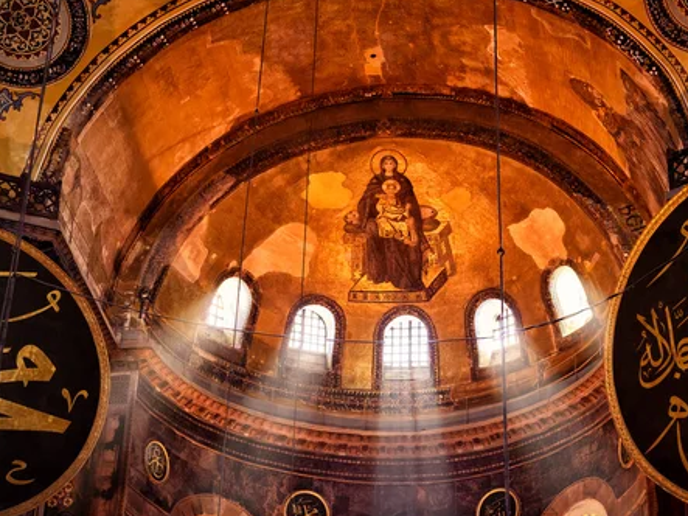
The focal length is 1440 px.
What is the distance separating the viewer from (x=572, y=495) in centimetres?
1597

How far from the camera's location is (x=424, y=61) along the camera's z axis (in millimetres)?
16561

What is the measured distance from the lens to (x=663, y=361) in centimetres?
1213

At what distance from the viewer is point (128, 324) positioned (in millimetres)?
15855

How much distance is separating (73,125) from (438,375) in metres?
5.70

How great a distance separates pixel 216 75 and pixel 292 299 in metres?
3.28

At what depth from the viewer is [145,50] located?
15.1 metres

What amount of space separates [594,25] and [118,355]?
20.2 ft

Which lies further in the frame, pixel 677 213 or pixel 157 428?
pixel 157 428

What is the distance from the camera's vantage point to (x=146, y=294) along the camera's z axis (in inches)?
639

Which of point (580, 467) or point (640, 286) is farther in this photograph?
point (580, 467)

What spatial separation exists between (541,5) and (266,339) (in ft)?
18.1

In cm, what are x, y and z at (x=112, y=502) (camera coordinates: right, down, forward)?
(-236, 250, 1479)

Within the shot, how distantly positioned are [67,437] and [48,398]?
15.6 inches

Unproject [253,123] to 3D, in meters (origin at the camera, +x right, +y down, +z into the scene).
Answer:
(-1.07, -1.59, 17.04)

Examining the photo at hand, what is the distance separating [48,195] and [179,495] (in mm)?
3935

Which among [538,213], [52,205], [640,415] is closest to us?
[640,415]

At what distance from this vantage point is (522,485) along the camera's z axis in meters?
16.6

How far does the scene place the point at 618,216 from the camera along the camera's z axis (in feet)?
51.5

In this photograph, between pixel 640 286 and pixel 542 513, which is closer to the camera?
pixel 640 286

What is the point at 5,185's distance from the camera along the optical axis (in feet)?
46.6

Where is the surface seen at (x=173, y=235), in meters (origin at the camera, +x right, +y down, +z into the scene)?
(-1.97, -0.26, 16.64)

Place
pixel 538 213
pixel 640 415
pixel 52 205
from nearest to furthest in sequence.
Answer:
pixel 640 415 → pixel 52 205 → pixel 538 213
